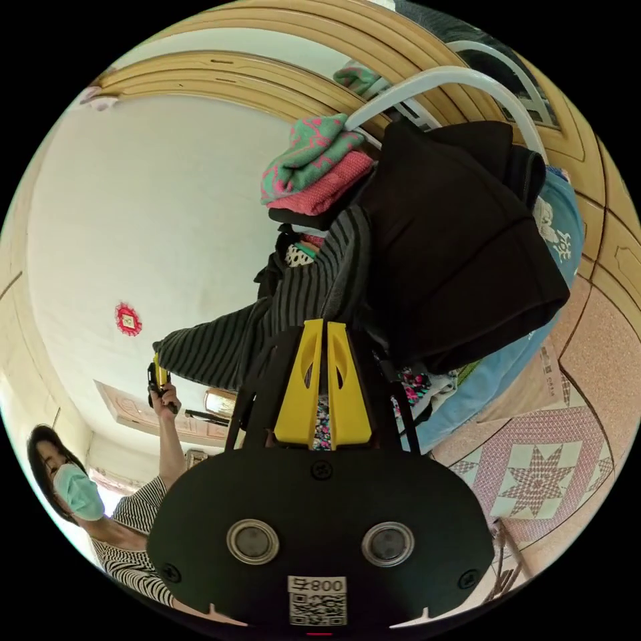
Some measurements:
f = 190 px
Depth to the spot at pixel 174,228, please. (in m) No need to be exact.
0.62

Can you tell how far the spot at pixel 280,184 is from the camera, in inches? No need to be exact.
13

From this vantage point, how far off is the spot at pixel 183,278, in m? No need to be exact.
0.75

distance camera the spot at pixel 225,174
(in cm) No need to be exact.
58

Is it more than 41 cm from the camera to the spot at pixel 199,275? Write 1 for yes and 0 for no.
1

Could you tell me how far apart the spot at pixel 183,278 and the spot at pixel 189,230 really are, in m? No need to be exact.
0.24

